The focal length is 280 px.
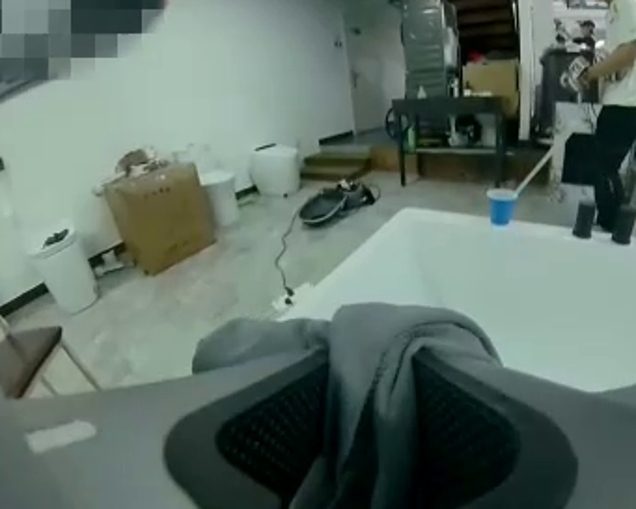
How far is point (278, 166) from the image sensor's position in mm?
2694

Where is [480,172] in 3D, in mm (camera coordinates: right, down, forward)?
(1543, -768, 2313)

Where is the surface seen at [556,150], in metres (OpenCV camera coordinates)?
(1.744, -0.736, 1.505)

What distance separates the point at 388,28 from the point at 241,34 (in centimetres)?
300.5

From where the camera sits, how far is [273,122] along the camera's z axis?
3.025m

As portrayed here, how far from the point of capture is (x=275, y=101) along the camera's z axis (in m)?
2.951

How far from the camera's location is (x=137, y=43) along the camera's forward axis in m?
1.856

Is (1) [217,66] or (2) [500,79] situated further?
(1) [217,66]

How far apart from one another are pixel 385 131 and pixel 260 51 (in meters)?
2.148

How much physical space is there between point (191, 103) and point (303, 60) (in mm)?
1567

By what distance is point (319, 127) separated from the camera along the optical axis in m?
3.547

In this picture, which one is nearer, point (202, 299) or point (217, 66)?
point (202, 299)

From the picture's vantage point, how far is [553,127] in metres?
1.854

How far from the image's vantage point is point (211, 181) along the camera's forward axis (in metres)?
2.232

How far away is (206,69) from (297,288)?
2.291 meters

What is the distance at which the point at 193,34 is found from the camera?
2.120 m

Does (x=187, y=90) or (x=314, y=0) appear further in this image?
(x=314, y=0)

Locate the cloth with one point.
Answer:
[375,459]
